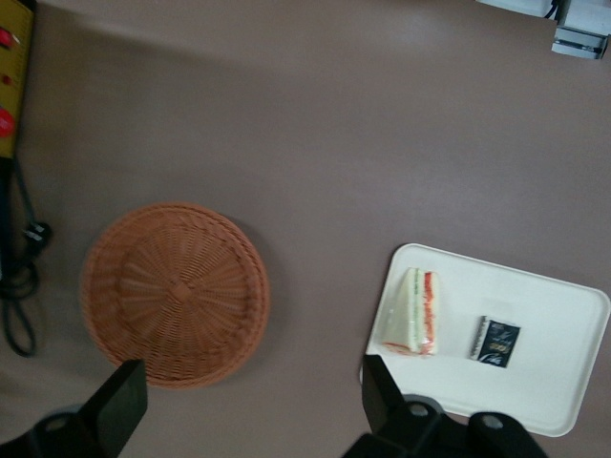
dist the point at (495, 174) to the point at (227, 113)?
(A) 12.0in
(B) 17.5in
(C) 5.6in
(D) 8.2in
-> B
Tell me the distance from the viewpoint to the point at (227, 113).
(A) 13.1in
(B) 23.4in
-> B
what is distance of the point at (162, 283) to the camera
(A) 10.1in
(B) 15.5in
(C) 6.6in
(D) 23.9in
-> D
How far is the point at (206, 442) from me, looking through this camera?
(A) 11.7in
(B) 25.3in
(C) 54.9in
(D) 5.4in
-> B
From the camera, how far is the point at (365, 156)?
(A) 12.3in
(B) 23.6in
-> B
The point at (221, 420) — depth?
(A) 12.2in
(B) 25.1in
-> B
I'd like to know the distance between the point at (558, 268) and the point at (162, 283).
(A) 25.8in
(B) 5.5in
(C) 11.9in
(D) 56.2in
-> A
Is the point at (558, 268) nearer than 10in to the camera or not?
(A) Yes
(B) No
-> B
